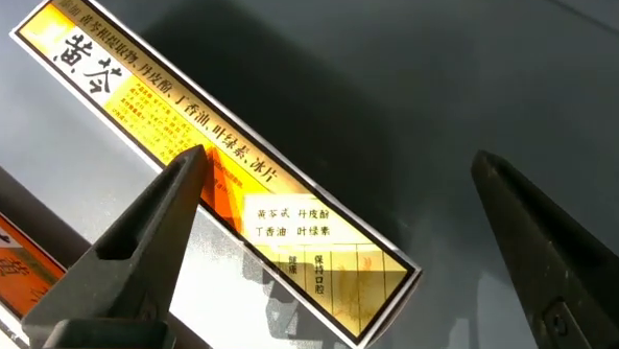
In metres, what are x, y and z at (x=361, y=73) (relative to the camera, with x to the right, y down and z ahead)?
(0.029, -0.056, 0.192)

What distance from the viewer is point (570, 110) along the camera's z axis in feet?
0.58

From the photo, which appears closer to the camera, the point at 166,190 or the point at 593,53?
the point at 166,190

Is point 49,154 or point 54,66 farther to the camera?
point 49,154

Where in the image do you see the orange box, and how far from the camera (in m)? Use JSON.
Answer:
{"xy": [115, 80], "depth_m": 0.141}

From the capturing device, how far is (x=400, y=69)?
0.620ft

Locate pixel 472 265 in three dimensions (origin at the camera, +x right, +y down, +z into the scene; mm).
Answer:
(76, 43, 161)

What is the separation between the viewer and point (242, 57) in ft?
0.66

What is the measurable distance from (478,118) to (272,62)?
116 mm

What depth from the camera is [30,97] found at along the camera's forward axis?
21.0 cm

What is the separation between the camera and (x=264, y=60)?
0.20 meters

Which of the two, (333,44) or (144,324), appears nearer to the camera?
(144,324)

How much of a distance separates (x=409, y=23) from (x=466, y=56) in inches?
1.45

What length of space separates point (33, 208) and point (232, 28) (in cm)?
15.0

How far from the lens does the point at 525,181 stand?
10.1 centimetres

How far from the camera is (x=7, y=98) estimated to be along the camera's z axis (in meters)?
0.21

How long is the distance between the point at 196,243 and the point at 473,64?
173 millimetres

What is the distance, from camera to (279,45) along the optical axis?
203 mm
